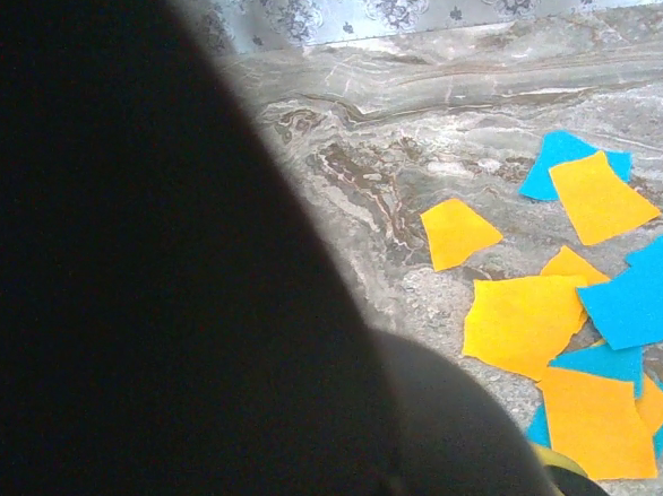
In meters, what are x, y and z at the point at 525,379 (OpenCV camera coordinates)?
(0.112, 0.076, 0.254)

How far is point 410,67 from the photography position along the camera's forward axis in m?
0.444

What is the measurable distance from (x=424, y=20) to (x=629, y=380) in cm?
38.8

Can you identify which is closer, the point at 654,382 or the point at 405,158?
the point at 654,382

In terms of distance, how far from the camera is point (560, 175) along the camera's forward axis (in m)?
0.320

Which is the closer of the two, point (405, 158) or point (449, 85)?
point (405, 158)

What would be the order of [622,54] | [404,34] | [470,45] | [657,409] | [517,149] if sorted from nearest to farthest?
[657,409], [517,149], [622,54], [470,45], [404,34]

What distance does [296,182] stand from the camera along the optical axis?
0.398 meters

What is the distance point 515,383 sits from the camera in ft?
0.836

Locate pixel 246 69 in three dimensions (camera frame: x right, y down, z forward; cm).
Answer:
(-10.3, -21.5, 53.1)

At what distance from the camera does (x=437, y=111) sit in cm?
39.9

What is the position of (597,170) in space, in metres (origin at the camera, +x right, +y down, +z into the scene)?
(0.188, -0.055, 0.313)

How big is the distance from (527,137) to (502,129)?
0.022 m

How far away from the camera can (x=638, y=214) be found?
290mm

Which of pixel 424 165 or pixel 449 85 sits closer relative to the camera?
pixel 424 165

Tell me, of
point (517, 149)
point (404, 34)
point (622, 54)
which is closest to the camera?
point (517, 149)

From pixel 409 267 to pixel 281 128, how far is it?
21.6 centimetres

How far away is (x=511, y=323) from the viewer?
27.3 cm

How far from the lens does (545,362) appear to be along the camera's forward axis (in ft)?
0.839

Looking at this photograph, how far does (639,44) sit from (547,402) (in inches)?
12.64

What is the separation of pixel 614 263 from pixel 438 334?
0.391 ft

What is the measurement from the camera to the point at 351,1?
46.5 cm

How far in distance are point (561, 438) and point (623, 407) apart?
0.037m
